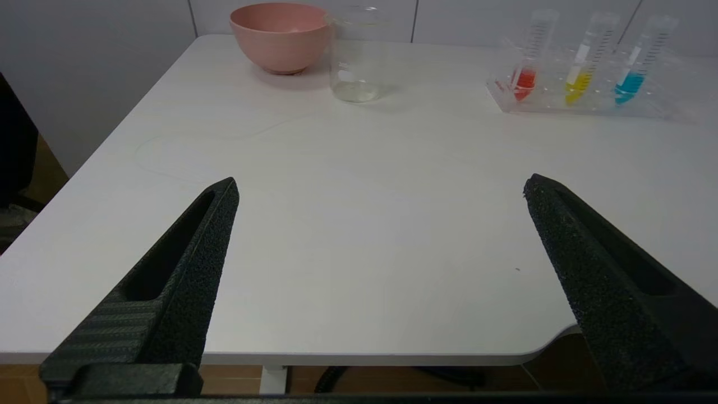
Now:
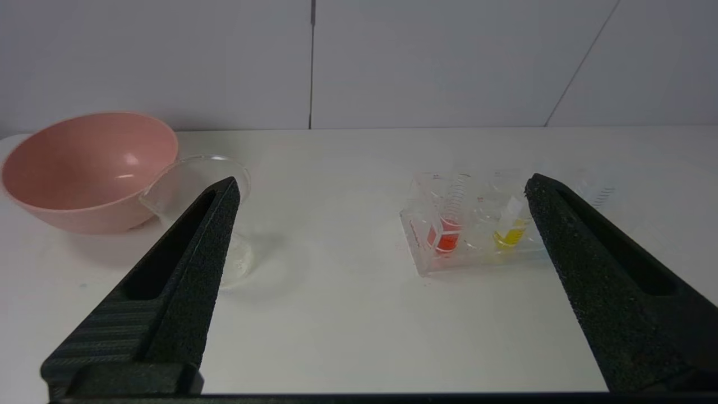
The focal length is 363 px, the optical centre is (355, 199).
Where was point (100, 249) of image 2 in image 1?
[269, 80]
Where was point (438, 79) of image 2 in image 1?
out of view
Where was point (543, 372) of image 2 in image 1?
[604, 162]
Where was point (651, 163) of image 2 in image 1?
out of view
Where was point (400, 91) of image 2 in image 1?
out of view
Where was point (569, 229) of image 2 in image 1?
on the gripper
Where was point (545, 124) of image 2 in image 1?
[617, 41]
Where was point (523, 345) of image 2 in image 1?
[588, 148]
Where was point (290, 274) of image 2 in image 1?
[402, 100]
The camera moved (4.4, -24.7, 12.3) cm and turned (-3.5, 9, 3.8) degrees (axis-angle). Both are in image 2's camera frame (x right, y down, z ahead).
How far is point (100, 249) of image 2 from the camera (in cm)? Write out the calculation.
In image 1: (269, 80)
Lens distortion: small
With the camera's turn undone = (269, 80) rotated by (3.5, -9, -3.8) degrees = (194, 56)
Disparity in y = 56 - 249 = -193 px
Pixels from centre = 56 - 199 = -143 px
Depth = (focal length × move down - pixels from centre × move ahead) / disparity = (363 × (-24.7) - (-143) × 12.3) / (-193) = (-8966.1 - (-1758.9)) / (-193) = -7207.2 / (-193) = 37.3 cm
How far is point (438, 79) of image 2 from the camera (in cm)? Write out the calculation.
In image 1: out of view, so can't triangulate
Depth by eye ≈ 51.1 cm
